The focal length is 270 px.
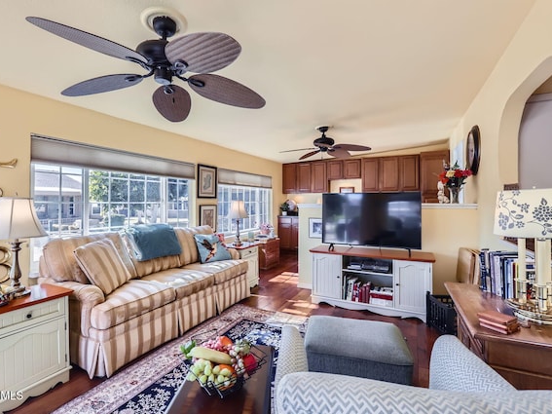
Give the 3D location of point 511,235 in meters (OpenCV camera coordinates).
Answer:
(1.09, 0.13, 1.32)

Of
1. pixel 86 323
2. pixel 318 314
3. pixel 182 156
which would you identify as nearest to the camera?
pixel 86 323

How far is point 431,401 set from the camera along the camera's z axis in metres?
0.61

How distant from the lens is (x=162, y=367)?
211 cm

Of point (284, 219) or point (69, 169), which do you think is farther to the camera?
point (284, 219)

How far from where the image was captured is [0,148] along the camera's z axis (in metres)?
2.19

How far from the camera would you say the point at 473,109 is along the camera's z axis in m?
3.21

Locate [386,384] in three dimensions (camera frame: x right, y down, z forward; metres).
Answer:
(0.26, 0.42, 0.66)

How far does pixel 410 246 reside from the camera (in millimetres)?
3235

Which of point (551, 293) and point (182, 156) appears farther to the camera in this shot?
point (182, 156)

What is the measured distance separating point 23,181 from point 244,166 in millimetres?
3629

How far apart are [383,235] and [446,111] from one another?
1.77m

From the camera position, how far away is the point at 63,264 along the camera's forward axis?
2.29 m

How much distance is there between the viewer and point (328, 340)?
1.81 meters

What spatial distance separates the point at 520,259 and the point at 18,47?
325 cm

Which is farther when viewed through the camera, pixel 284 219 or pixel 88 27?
pixel 284 219

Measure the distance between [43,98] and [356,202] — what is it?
344cm

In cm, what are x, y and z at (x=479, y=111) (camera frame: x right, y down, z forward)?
(212, -100, 295)

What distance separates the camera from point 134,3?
1.40 meters

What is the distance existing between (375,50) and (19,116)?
9.75 ft

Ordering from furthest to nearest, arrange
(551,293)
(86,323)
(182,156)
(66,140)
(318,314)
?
1. (182,156)
2. (318,314)
3. (66,140)
4. (86,323)
5. (551,293)

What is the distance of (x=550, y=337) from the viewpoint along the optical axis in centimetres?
120

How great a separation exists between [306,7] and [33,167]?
2709 millimetres
